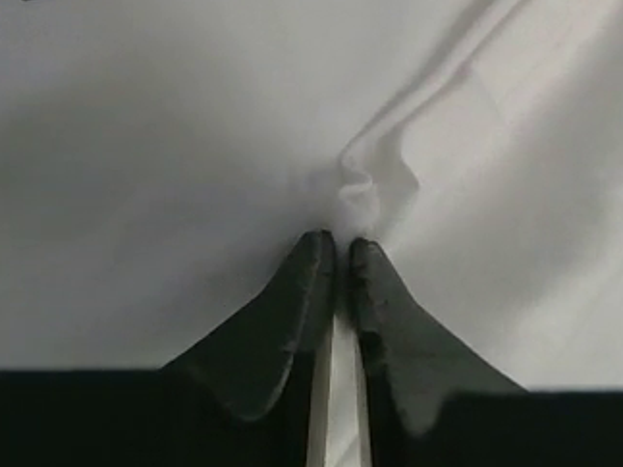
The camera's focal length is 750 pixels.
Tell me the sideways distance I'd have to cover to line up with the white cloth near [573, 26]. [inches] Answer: 1.9 to the right
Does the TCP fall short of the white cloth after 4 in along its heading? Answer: No
